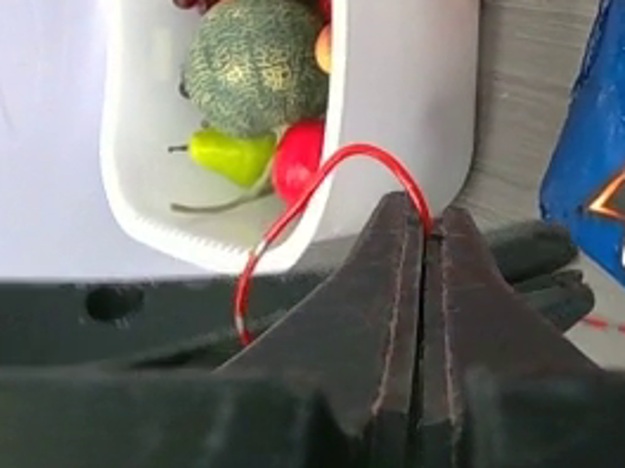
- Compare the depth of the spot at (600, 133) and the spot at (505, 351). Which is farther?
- That's the spot at (600, 133).
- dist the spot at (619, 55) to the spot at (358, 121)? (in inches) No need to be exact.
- About 6 inches.
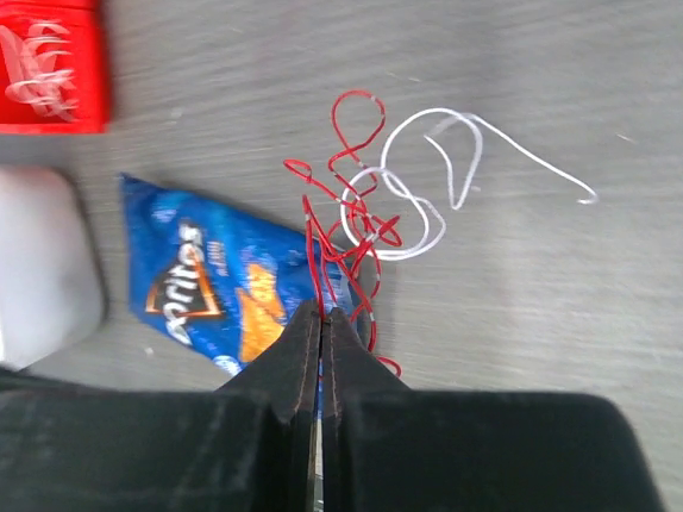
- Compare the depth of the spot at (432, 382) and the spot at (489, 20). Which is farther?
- That's the spot at (432, 382).
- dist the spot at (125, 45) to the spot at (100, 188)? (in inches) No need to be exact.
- About 7 inches.
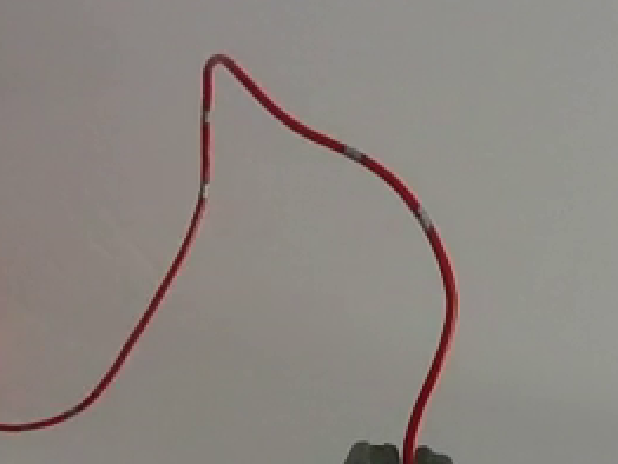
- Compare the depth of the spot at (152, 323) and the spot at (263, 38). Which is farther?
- That's the spot at (152, 323).
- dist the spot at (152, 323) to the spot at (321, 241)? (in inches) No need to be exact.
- About 3 inches.
